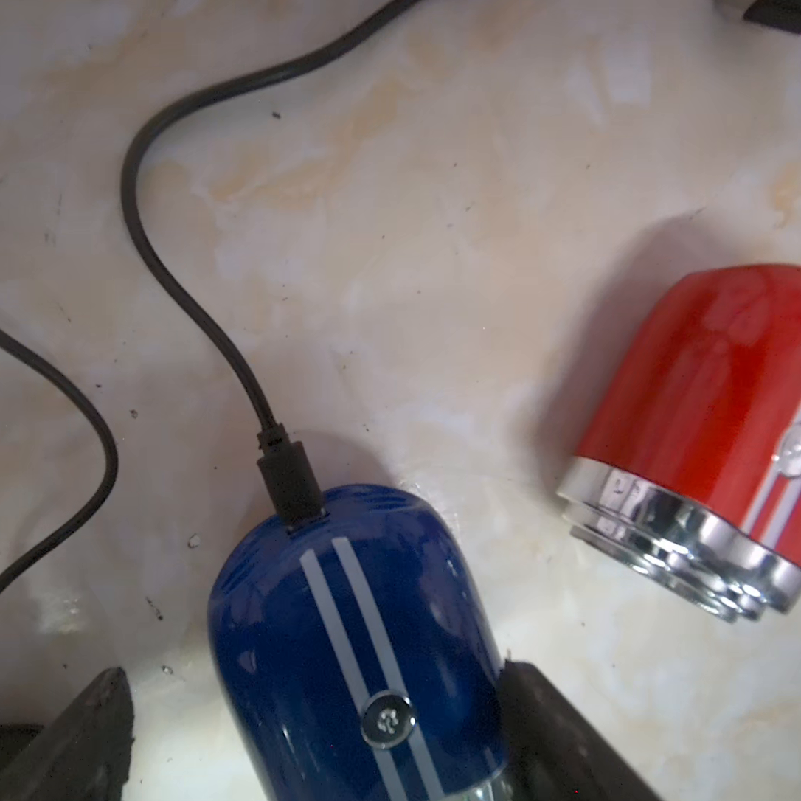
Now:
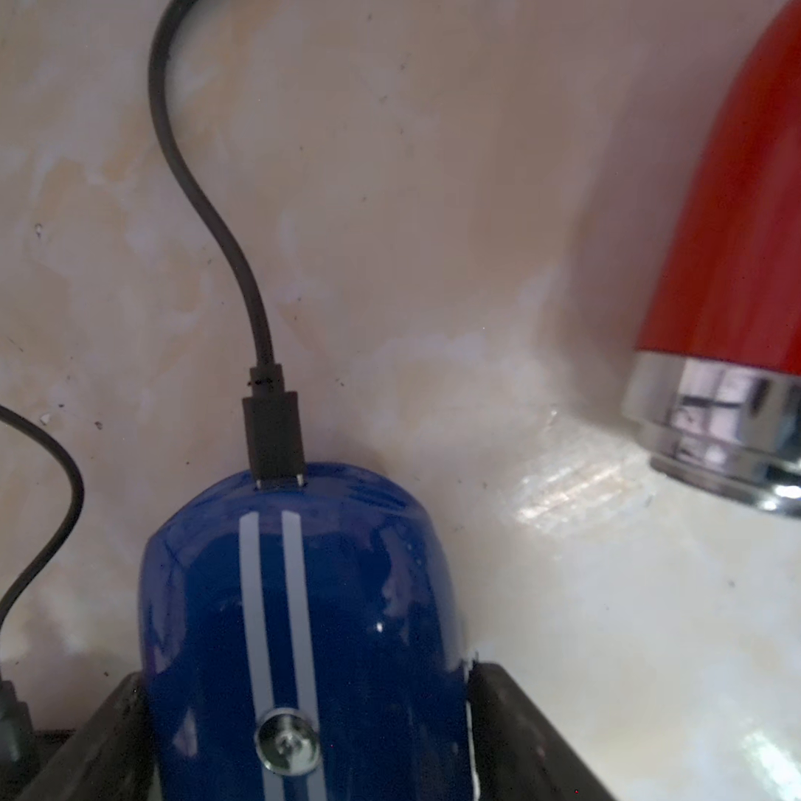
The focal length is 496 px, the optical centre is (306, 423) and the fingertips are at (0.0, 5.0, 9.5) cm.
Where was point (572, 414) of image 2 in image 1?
[519, 488]
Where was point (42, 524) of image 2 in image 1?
[36, 501]
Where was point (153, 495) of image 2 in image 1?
[172, 493]
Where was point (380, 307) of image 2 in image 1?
[410, 377]
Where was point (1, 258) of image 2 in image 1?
[75, 225]
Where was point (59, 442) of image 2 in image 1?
[105, 421]
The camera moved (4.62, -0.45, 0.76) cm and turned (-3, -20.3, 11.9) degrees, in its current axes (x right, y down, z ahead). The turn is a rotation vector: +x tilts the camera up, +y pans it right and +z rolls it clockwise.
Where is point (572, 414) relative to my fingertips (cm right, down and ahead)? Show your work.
Match in image 1: (519, 488)
Lens distortion: small
Without the rotation = (519, 488) rotated by (3, 20.3, -11.9) degrees = (784, 397)
Parallax in x = 784 - 572 = 212 px
Pixels from centre = 784 - 306 = 478 px
Depth = (focal length × move right - pixels from centre × move ahead) / parallax = (496 × 4.62 - 478 × 0.76) / 212 = (2291.52 - 363.28) / 212 = 1928.24 / 212 = 9.1 cm
Right of the camera = (x - centre x) × depth / focal length = (572 - 306) × 9.1 / 496 = 4.9 cm
Down from the camera = (y - centre y) × depth / focal length = (414 - 423) × 9.1 / 496 = -0.2 cm
From the fingertips = (right, down, depth) - fingertips = (4.9, -0.2, 9.1) - (0.0, 5.0, 9.5) = (4.9, -5.2, -0.4) cm
Between the fingers? no
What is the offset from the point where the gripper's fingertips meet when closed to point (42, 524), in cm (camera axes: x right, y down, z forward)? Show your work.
Match in image 1: (36, 501)
Lens distortion: small
Without the rotation = (36, 501) rotated by (3, 20.3, -11.9) degrees = (250, 498)
Parallax in x = 250 - 42 = 208 px
Pixels from centre = 250 - 306 = -56 px
Depth = (focal length × move right - pixels from centre × move ahead) / parallax = (496 × 4.62 - (-56) × 0.76) / 208 = (2291.52 - (-42.56)) / 208 = 2334.08 / 208 = 11.2 cm
Right of the camera ≈ -6.0 cm
Down from the camera ≈ 2.1 cm
From the fingertips = (right, down, depth) - fingertips = (-6.0, 2.1, 11.2) - (0.0, 5.0, 9.5) = (-6.0, -2.9, 1.7) cm
Between the fingers? no
